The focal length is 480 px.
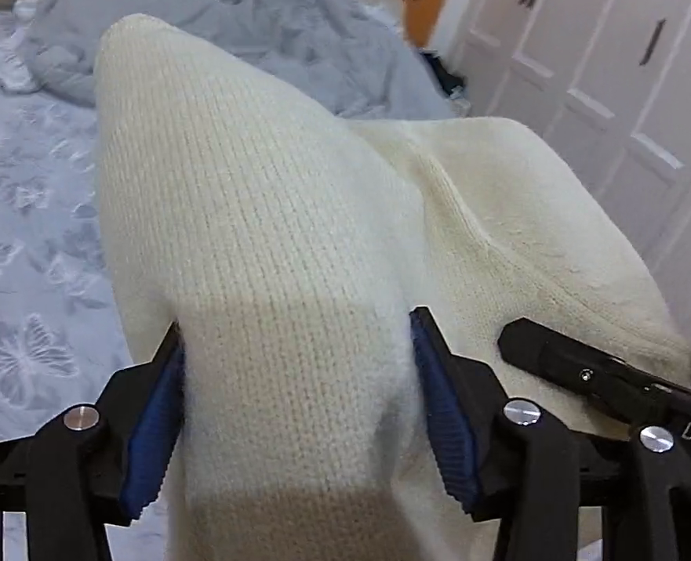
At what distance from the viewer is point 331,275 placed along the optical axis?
0.372ft

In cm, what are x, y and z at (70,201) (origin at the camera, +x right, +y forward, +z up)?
(-44.7, 68.8, 11.6)

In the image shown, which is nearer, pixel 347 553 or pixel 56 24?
pixel 347 553

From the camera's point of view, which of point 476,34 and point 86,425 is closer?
point 86,425

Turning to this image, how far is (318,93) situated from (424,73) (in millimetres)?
641

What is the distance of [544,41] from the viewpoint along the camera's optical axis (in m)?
1.969

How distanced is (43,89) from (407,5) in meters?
1.933

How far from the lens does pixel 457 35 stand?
2.450 m

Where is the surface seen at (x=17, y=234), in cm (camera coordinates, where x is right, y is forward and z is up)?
(-47.6, 58.8, 5.0)

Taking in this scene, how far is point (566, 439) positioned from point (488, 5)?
9.035ft

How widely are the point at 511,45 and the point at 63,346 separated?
2.396 m

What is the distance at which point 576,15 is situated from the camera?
70.37 inches

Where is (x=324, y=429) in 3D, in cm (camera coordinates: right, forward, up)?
(-0.4, 9.9, -3.2)

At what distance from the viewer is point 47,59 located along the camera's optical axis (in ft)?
2.884

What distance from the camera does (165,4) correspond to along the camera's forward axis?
1221 millimetres

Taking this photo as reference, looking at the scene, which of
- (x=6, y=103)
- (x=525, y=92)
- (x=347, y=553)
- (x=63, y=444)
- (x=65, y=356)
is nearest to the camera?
(x=63, y=444)

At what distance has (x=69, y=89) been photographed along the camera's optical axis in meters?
0.916

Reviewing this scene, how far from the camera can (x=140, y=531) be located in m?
0.394

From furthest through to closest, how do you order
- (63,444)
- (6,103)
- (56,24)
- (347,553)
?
(56,24) → (6,103) → (347,553) → (63,444)

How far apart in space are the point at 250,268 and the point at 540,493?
0.078 meters

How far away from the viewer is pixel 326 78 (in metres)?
1.281

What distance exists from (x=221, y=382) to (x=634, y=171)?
1.995 metres
